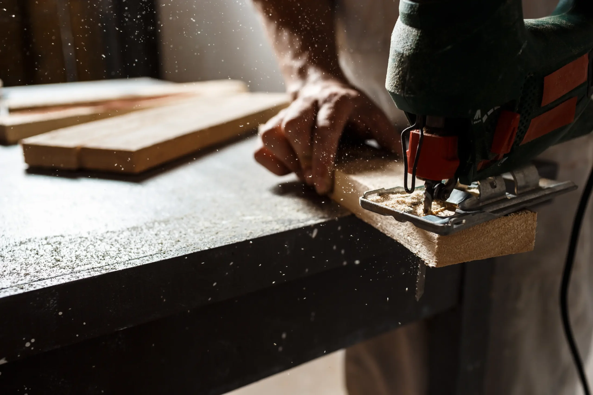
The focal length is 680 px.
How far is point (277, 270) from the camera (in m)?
0.70
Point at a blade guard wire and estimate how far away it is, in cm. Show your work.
Position in the image: (417, 157)
Opposite edges: (407, 192), (417, 115)
Size in pixels = sqrt((417 - 407)^2 + (192 - 115)^2) = 78 px
Real size ≈ 6.5 cm
Distance from the camera = focal length * real size / size in pixels = 680 * 6.5 / 78 = 56.7 cm
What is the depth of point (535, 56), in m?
0.56
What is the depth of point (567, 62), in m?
0.59
